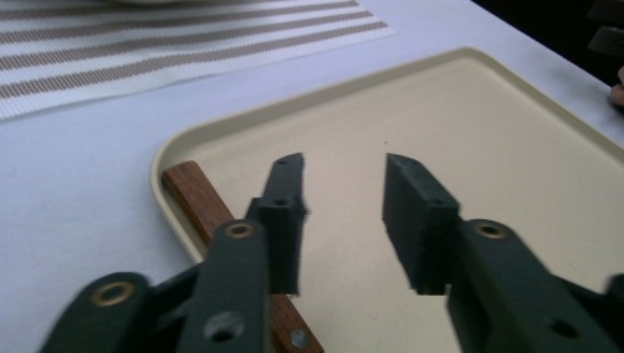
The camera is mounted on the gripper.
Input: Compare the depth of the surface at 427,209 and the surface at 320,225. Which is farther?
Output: the surface at 320,225
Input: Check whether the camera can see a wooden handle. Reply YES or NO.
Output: YES
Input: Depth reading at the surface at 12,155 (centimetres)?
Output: roughly 13.7 centimetres
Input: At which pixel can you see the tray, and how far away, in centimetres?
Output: 455,125, 26.3 centimetres
